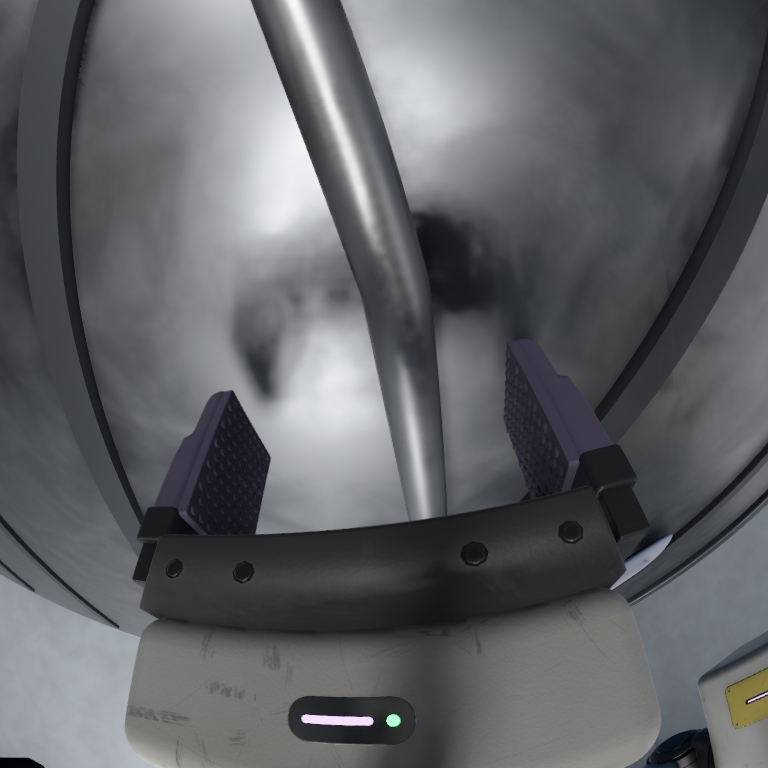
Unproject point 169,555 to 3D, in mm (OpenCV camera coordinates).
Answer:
(-47, 38, 65)

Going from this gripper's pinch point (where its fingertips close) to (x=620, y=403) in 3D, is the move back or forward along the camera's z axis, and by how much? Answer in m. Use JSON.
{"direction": "forward", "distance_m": 0.021}

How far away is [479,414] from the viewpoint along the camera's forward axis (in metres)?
0.163

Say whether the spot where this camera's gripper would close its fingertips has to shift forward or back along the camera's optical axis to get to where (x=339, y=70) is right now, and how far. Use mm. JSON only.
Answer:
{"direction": "back", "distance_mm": 67}

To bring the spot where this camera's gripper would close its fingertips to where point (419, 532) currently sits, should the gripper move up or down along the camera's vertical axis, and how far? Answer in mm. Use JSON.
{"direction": "down", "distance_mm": 19}

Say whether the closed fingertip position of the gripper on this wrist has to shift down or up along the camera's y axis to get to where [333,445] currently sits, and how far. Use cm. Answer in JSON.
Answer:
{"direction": "down", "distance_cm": 2.1}

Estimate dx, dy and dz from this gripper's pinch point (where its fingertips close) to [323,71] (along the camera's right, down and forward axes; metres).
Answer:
(-0.011, -0.082, -0.067)

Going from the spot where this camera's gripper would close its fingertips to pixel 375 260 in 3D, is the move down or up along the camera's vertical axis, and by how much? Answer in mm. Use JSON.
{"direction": "up", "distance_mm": 42}

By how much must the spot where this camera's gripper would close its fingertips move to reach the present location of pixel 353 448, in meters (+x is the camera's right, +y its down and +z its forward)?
(-0.011, 0.023, 0.042)

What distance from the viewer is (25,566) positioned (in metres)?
0.389

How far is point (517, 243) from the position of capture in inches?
4.48

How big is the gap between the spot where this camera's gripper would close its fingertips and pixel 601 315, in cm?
10.0

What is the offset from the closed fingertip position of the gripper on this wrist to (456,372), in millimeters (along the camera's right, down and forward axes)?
(33, -13, 16)

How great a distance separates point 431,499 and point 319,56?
0.568ft

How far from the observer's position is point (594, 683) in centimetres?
3.4

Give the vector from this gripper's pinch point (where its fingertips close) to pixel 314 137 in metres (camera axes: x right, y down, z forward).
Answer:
(-0.014, -0.070, -0.055)

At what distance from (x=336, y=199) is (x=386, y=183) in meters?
0.014

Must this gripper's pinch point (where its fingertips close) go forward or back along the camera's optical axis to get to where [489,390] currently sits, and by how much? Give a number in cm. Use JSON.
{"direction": "forward", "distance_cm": 2.3}

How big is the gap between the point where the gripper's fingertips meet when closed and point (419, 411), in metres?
0.016
